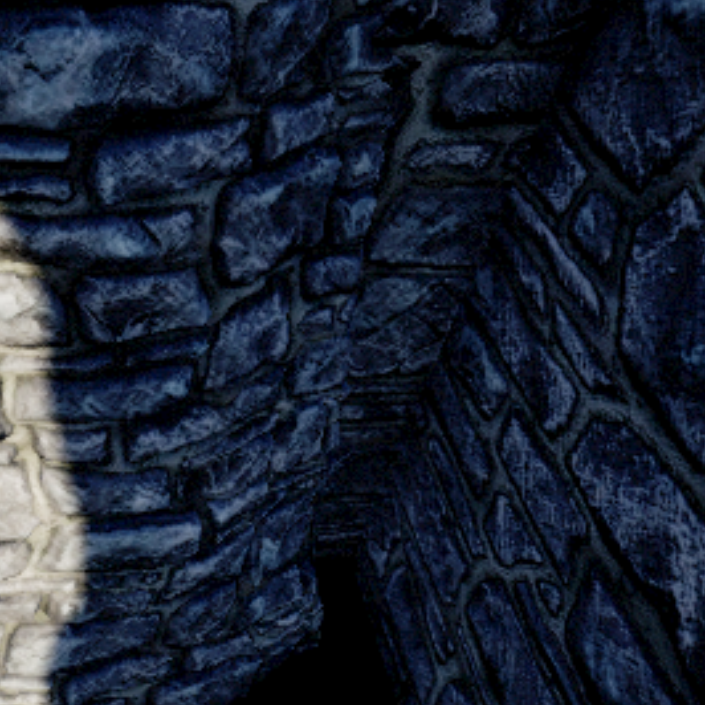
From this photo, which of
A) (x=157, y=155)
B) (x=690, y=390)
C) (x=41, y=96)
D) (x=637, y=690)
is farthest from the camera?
(x=637, y=690)

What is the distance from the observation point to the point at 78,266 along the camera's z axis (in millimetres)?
2865

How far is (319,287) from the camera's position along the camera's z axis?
155 inches

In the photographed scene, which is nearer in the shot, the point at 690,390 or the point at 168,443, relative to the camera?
the point at 690,390

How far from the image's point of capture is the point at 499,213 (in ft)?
14.0

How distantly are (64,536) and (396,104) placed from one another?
2473 mm

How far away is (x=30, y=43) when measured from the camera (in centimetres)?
228

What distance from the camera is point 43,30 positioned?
89.9 inches

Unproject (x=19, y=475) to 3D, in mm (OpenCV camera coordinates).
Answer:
(-1481, 547, 3591)

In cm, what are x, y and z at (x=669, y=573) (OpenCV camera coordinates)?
(109, 78, 349)

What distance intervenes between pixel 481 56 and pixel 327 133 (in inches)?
27.3

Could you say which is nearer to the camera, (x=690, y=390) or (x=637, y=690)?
(x=690, y=390)

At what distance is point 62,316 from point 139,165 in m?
0.69

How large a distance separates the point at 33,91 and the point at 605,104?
2239mm

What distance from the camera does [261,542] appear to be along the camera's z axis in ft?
16.1

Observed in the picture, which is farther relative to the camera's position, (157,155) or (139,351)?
(139,351)

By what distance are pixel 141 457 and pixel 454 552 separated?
2.06m

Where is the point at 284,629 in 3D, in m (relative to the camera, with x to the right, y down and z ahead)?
(-0.47, 1.69, 5.43)

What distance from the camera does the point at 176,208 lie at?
116 inches

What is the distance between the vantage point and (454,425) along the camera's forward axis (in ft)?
16.1

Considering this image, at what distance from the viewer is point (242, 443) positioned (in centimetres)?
415

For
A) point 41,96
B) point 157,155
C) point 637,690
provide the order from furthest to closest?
1. point 637,690
2. point 157,155
3. point 41,96

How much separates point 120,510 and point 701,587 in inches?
90.1
